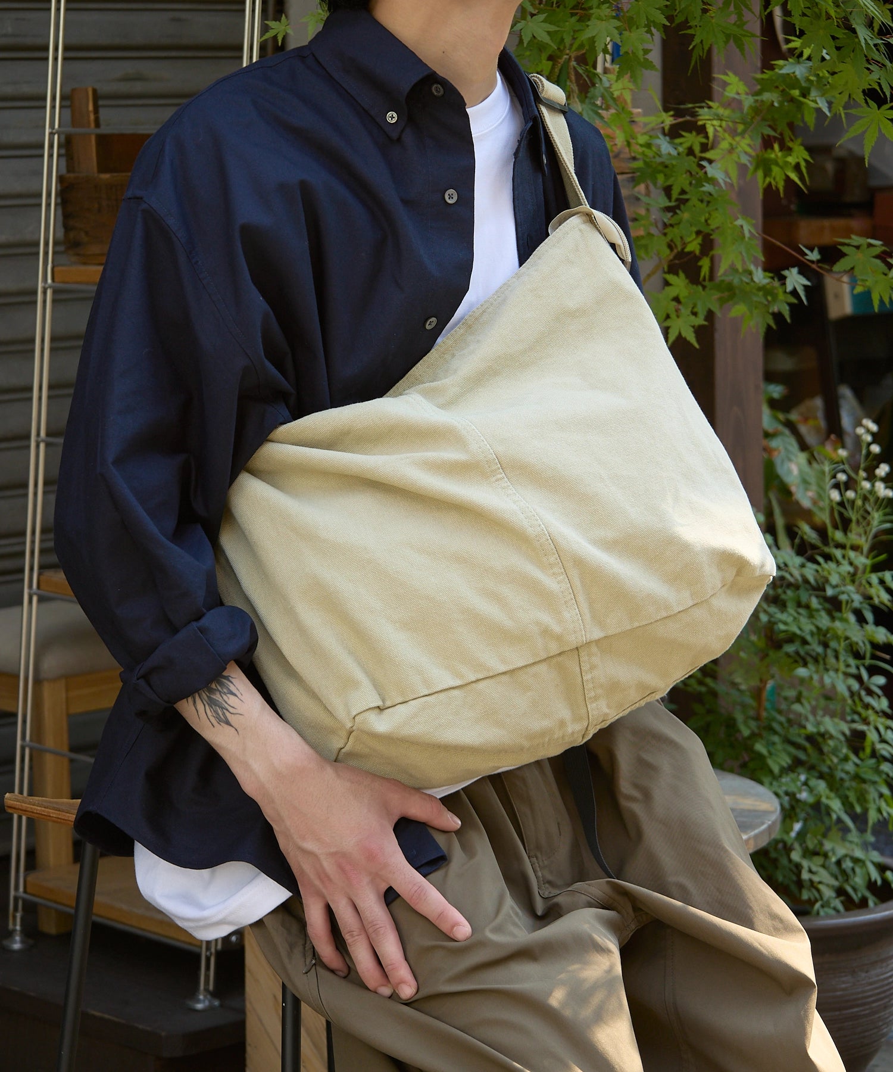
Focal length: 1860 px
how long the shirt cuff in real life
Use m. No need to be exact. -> 0.1 meters.
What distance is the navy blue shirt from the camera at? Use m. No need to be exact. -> 1.5 meters.
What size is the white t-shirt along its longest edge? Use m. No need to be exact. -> 0.7 meters.
